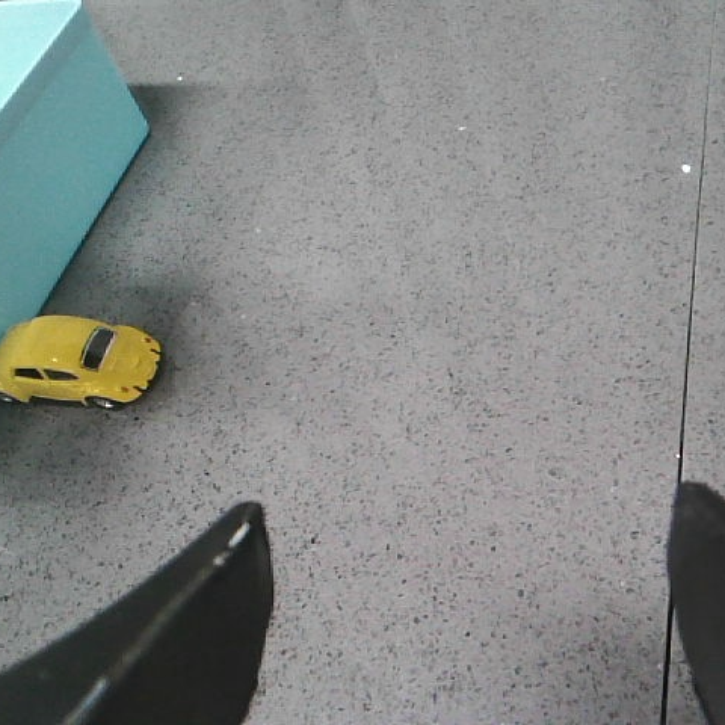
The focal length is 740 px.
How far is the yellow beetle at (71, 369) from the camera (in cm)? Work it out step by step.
Actual size ≈ 4.5 cm
Opposite edges: (69, 399), (75, 318)
Size in the image = √((75 - 69)² + (399 - 318)²) = 81 px
Distance from the camera = focal length × actual size / size in the image = 740 × 4.5 / 81 = 41.1 cm
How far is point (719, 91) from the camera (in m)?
0.467
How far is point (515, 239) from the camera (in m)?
0.434
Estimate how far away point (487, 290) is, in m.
0.417
